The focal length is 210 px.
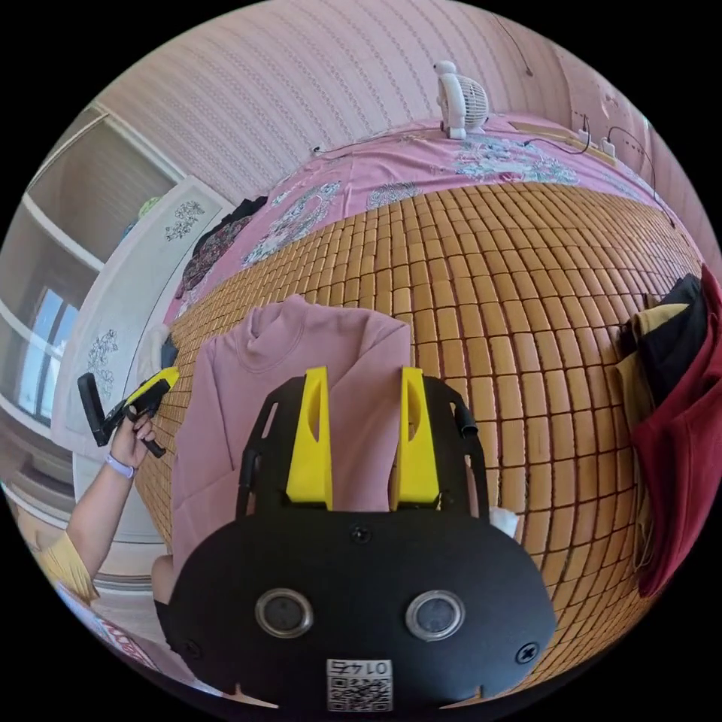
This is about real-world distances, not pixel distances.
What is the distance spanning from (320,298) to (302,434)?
25.9 cm

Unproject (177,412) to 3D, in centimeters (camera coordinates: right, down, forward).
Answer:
(-46.5, 11.4, 40.1)

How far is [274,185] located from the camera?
933mm

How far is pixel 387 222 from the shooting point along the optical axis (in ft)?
1.000

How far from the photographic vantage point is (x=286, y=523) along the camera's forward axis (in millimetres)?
45

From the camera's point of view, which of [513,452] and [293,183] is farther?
[293,183]

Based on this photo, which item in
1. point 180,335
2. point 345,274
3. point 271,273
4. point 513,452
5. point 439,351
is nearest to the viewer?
point 513,452

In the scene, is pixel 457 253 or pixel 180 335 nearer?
pixel 457 253

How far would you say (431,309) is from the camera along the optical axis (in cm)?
21.4

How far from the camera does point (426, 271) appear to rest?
0.773 feet

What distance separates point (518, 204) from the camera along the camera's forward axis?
0.212 metres

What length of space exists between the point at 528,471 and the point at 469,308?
162 mm

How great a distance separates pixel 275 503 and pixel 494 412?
0.171 m

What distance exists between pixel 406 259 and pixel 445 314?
0.106 metres

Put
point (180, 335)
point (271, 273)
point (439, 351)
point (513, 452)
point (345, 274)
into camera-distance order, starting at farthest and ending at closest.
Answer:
point (180, 335) → point (271, 273) → point (345, 274) → point (439, 351) → point (513, 452)

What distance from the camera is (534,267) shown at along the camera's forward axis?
177 mm

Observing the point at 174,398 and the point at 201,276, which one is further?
the point at 201,276

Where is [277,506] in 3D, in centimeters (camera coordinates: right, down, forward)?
(-2.6, 4.3, 5.3)

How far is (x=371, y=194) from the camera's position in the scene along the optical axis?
376 mm

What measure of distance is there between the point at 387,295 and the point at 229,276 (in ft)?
1.891

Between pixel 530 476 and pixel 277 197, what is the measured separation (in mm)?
1199

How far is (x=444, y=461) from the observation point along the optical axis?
0.218ft

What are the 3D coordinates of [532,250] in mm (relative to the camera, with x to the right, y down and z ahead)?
(208, -144, 184)
